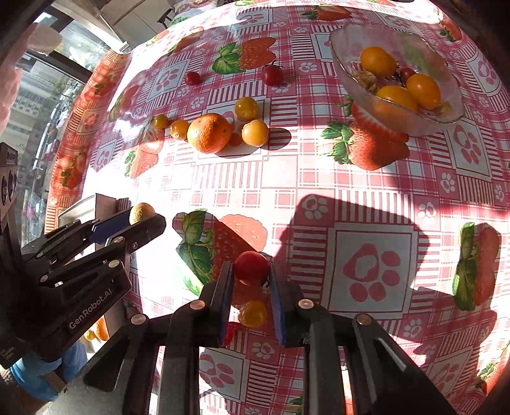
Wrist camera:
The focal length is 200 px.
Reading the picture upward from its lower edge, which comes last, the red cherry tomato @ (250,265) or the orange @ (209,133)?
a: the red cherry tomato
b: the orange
b
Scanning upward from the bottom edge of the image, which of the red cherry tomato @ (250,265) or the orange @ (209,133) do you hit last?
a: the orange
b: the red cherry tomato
a
